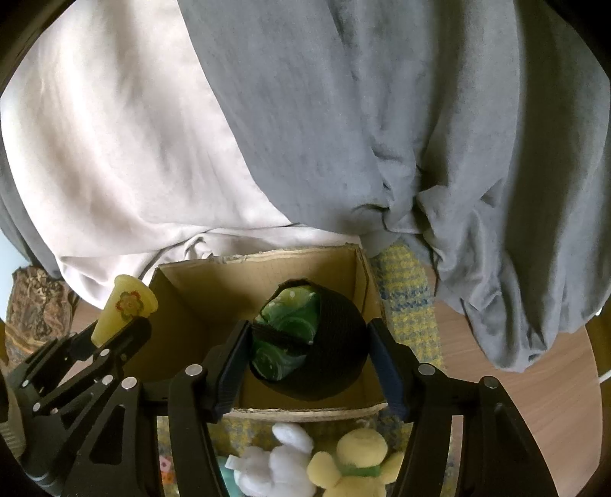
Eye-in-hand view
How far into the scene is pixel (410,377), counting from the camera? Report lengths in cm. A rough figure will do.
7
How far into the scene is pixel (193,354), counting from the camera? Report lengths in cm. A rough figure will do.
28
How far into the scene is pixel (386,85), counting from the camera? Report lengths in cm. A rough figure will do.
18
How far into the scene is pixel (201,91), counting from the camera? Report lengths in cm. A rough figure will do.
22
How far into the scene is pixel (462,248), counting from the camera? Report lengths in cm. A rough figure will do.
30
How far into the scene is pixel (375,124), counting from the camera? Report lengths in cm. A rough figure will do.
21
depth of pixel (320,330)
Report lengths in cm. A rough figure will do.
9
